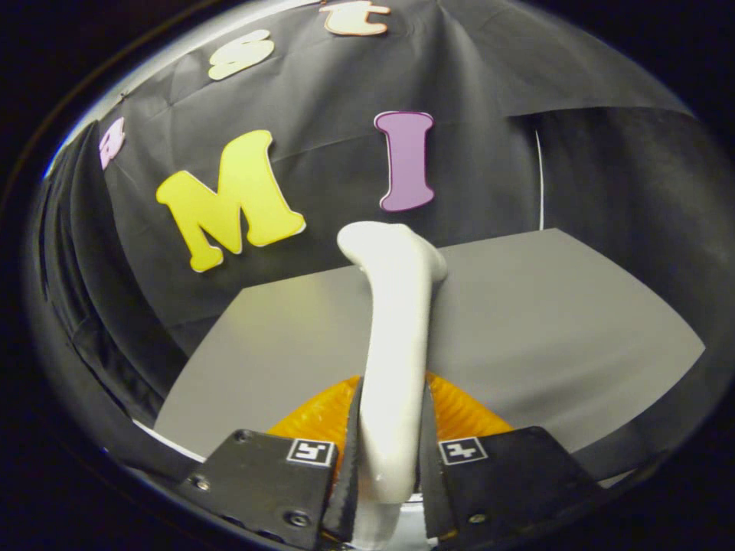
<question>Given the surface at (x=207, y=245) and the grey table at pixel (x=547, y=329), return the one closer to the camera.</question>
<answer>The grey table at pixel (x=547, y=329) is nearer.</answer>
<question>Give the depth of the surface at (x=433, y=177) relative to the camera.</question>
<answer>Roughly 55.2 centimeters.</answer>
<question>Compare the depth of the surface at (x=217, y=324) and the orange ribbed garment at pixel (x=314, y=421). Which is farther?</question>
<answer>It would be the surface at (x=217, y=324).</answer>
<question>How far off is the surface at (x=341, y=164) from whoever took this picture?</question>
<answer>The surface at (x=341, y=164) sits about 50.6 centimeters away.</answer>
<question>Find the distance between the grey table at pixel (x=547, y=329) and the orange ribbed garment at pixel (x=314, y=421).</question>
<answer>It comes to 18.0 centimeters.</answer>
